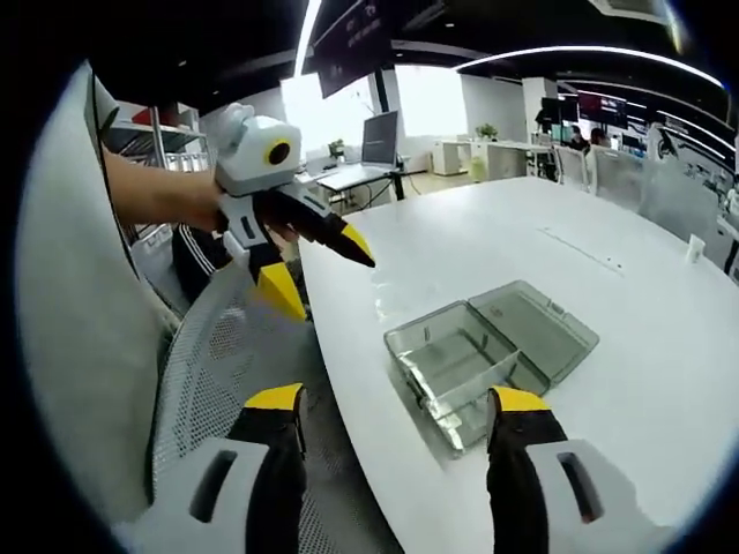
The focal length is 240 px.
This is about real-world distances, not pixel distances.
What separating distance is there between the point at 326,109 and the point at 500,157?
2952 millimetres

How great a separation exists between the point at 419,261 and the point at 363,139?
84.7cm

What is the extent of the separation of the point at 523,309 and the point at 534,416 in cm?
27.2

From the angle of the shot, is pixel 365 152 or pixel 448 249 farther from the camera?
pixel 365 152

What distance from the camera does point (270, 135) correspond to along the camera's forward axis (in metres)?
0.155

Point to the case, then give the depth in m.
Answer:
(491,346), 0.272 m

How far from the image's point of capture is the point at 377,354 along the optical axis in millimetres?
313

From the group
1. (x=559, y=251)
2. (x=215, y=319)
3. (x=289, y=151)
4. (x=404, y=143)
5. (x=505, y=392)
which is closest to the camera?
(x=505, y=392)

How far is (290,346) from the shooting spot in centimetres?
31.9

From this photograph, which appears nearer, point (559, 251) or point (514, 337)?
point (514, 337)

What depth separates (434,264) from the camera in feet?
1.560

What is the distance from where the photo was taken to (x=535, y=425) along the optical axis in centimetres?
6.5

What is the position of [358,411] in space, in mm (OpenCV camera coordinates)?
(-34, 147, 246)

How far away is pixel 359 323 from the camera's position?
36.8 cm

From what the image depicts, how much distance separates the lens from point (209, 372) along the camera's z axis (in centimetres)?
17.4

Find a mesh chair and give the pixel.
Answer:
[219,357]

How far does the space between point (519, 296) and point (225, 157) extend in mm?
400

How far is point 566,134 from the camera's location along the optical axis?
2497mm

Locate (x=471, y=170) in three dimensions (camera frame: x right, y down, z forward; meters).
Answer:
(1.403, -1.873, 3.637)
